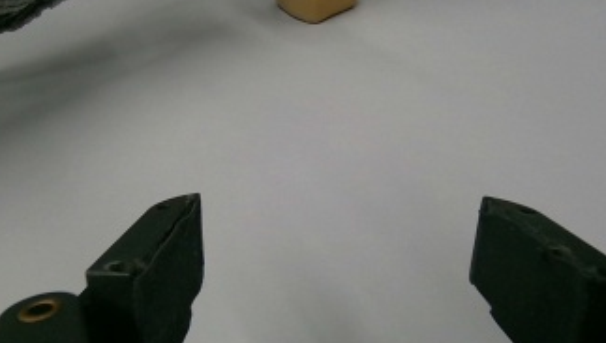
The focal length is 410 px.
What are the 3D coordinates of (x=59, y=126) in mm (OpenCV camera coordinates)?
(-186, -34, 308)

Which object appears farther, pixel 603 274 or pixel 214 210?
pixel 214 210

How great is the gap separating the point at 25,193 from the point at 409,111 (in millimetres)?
256

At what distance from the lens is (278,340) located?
0.173 m

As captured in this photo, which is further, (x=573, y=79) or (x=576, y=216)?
(x=573, y=79)

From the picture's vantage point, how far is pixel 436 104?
264mm

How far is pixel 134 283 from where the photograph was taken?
66 mm

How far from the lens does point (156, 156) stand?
0.878 ft

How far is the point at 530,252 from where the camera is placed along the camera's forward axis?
3.11 inches

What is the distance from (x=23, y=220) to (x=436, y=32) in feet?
1.040

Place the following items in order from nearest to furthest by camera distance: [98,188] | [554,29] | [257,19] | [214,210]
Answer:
[214,210]
[98,188]
[554,29]
[257,19]

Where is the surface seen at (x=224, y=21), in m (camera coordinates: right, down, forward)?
(-0.074, -0.140, 0.385)

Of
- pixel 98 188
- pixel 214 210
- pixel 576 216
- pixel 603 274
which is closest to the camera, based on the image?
pixel 603 274

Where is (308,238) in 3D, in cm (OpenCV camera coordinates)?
(0.3, 3.5, 20.7)

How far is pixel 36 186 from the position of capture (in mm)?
265

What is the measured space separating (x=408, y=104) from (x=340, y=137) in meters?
0.052

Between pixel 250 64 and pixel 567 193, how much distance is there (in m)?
0.235

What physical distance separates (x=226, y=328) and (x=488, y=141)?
17.5cm

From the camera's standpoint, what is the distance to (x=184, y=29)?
387 millimetres

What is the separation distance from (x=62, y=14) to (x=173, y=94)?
25.1cm

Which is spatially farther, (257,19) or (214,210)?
(257,19)

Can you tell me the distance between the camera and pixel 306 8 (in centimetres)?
35.0

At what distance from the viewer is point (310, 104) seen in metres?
0.282
